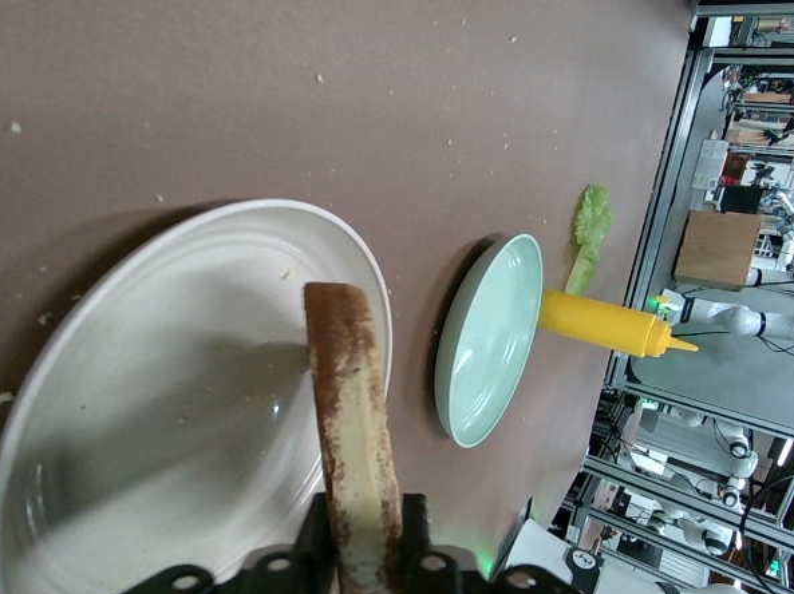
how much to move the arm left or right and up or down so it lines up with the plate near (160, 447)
8.5 cm to the left and 1.1 cm up in the gripper's frame.
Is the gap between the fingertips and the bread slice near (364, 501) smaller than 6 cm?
Yep
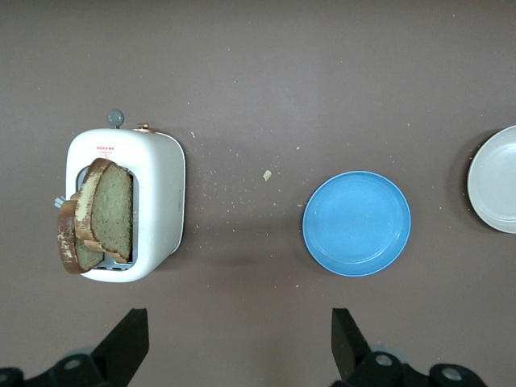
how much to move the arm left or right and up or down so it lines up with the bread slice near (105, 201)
18.0 cm to the left and 3.7 cm up in the gripper's frame.
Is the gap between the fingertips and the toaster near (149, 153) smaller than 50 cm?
Yep
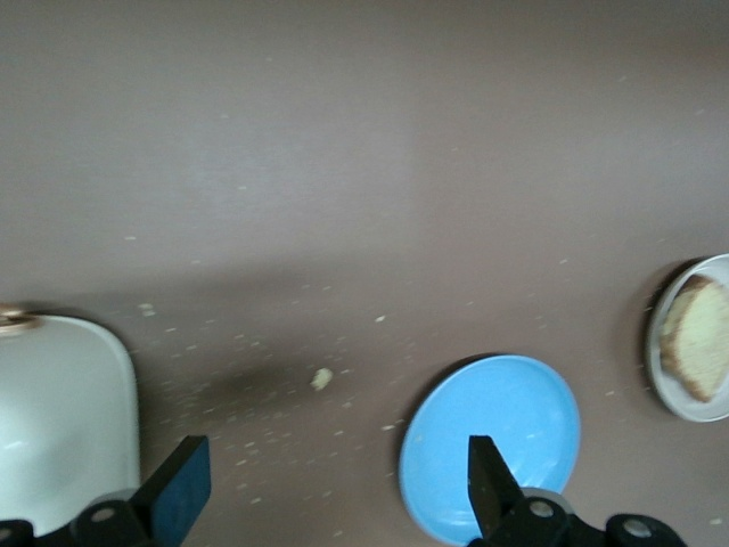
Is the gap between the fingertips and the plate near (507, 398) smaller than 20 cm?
Nope
